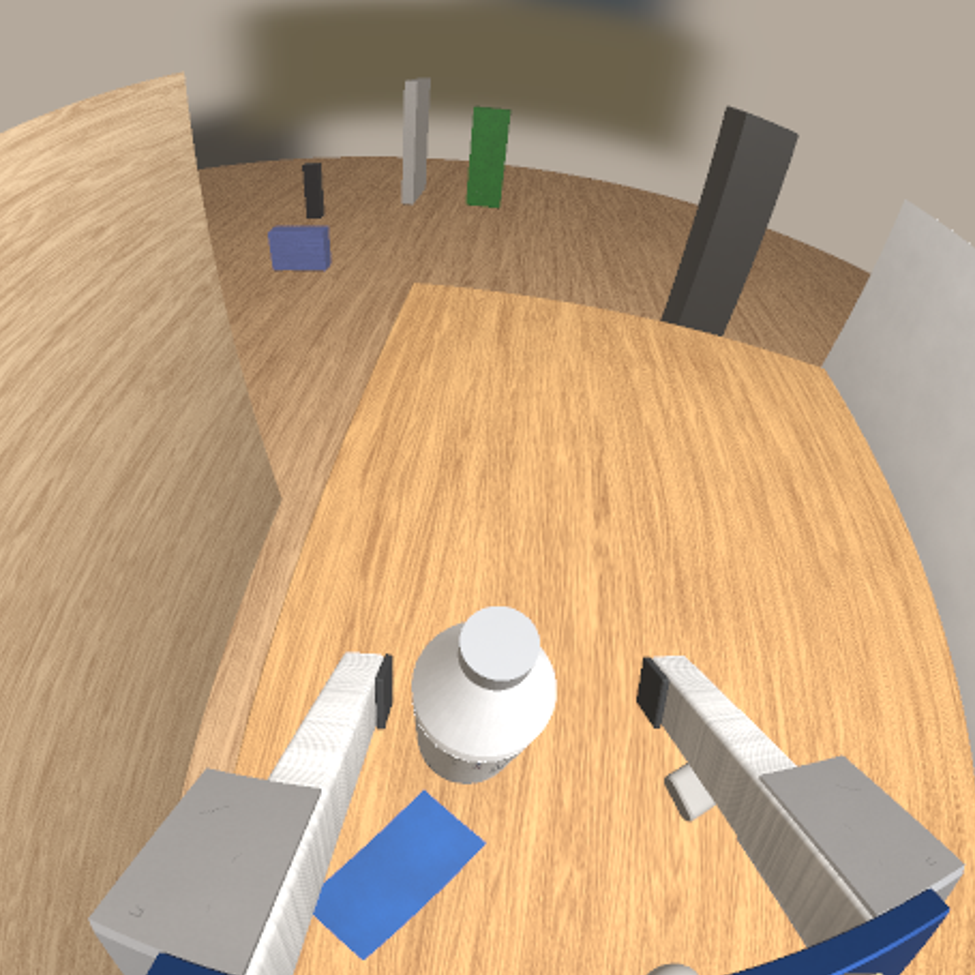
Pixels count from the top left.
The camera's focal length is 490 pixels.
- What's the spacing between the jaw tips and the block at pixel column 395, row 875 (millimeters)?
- My estimate: 195 millimeters.
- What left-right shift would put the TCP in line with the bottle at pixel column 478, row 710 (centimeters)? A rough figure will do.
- About 1 centimeter to the left, I think.
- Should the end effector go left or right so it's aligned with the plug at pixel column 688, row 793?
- Going by the photo, right.
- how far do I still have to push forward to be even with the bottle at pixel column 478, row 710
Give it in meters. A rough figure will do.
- 0.05 meters forward.
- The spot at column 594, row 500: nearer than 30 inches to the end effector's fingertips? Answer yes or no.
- yes
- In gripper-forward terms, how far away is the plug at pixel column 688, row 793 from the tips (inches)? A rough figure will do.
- Roughly 5 inches ahead of the tips.
